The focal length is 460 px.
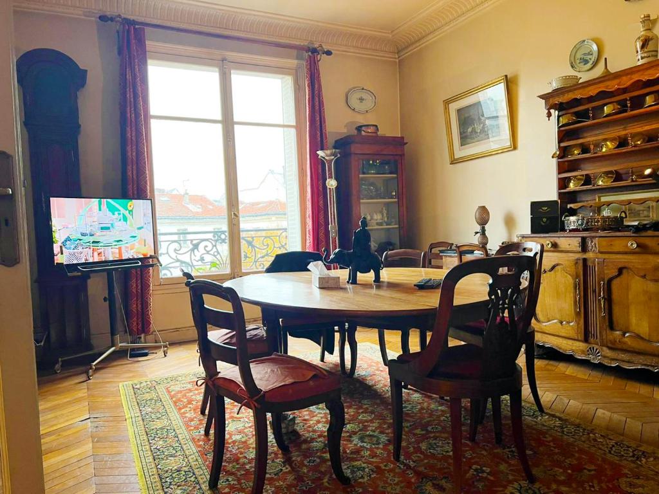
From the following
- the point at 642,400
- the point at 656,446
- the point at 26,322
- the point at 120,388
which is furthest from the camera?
the point at 120,388

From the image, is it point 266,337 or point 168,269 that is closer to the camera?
point 266,337

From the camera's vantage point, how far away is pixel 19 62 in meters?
3.54

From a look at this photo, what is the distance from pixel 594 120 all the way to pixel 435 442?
246 centimetres

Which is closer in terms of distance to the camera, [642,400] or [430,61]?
[642,400]

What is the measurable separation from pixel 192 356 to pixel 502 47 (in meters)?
3.70

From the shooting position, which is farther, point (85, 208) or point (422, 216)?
point (422, 216)

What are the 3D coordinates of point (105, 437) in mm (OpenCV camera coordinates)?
(-1090, 930, 2240)

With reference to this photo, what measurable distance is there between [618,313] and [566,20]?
7.25 feet

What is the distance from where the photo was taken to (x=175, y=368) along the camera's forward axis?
337 centimetres

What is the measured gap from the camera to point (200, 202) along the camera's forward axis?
14.5ft

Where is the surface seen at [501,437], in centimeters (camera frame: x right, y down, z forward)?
(75, 83, 202)

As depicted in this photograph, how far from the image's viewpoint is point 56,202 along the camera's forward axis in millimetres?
3391

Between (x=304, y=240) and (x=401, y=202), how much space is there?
111 centimetres

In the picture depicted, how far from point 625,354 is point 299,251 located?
7.03ft

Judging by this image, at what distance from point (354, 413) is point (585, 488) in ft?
3.58

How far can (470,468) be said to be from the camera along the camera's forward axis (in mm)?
1815

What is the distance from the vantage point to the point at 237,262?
453 centimetres

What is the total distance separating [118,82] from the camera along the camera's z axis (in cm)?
401

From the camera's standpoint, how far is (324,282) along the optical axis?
2227 mm

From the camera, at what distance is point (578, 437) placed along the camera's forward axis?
2.05 metres

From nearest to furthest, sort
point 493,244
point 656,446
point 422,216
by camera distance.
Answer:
point 656,446 → point 493,244 → point 422,216

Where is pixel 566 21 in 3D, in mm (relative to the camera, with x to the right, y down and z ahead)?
(1779, -1693, 3449)
